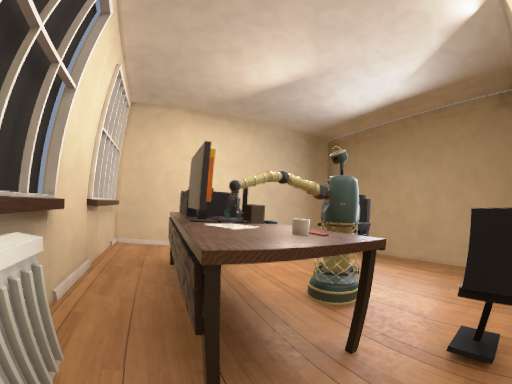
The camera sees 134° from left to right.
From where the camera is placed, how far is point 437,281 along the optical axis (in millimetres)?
2054

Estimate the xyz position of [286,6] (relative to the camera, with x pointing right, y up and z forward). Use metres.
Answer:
(0.321, 1.954, 1.700)

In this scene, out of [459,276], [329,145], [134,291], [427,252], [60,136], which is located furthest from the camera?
[329,145]

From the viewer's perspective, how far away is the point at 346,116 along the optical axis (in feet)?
14.22

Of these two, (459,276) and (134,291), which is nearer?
(134,291)

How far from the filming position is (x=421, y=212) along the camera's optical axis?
342.2cm

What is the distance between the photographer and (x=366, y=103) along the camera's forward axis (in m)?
3.60

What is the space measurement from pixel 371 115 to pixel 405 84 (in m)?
1.39

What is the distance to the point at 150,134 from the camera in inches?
163.17

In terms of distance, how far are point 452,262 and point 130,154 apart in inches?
259.45

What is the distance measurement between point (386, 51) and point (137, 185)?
4870 millimetres

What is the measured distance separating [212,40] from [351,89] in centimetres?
239.6

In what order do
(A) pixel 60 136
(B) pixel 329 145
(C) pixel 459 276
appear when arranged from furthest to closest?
(B) pixel 329 145
(C) pixel 459 276
(A) pixel 60 136

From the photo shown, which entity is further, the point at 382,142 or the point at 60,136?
the point at 382,142

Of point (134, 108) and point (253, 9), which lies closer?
point (253, 9)

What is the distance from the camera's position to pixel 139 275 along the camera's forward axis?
2213 millimetres

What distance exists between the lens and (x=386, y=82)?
2.78m

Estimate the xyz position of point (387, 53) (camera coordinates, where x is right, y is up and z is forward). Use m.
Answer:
(1.746, 1.839, 2.117)

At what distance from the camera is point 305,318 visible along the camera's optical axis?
1.58m

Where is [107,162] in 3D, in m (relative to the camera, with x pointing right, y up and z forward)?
(-2.394, 0.476, 2.935)

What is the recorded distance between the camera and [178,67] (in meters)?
2.90

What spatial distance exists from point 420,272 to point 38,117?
182.52 inches

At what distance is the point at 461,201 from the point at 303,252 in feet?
12.82
